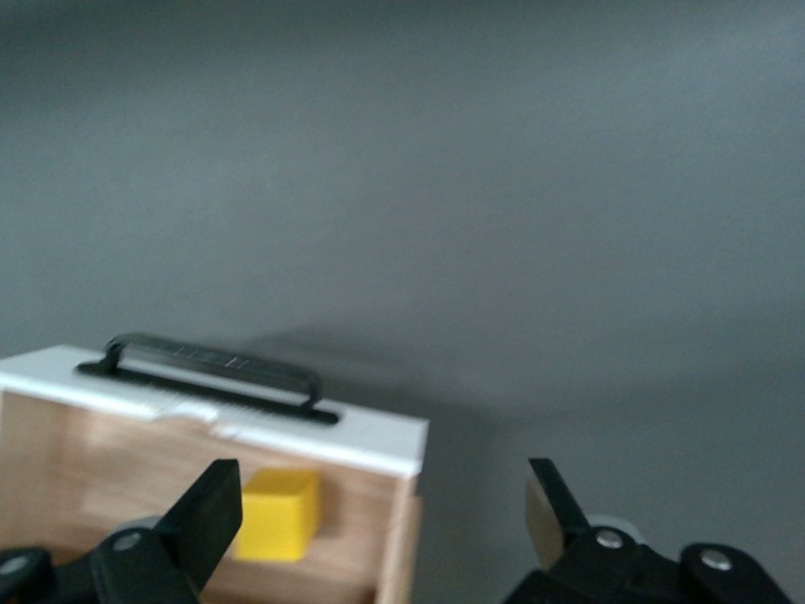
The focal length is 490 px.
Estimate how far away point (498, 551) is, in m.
0.52
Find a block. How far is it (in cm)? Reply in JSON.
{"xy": [281, 514], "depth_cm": 34.4}
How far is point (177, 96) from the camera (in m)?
0.48
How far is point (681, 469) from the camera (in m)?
0.49
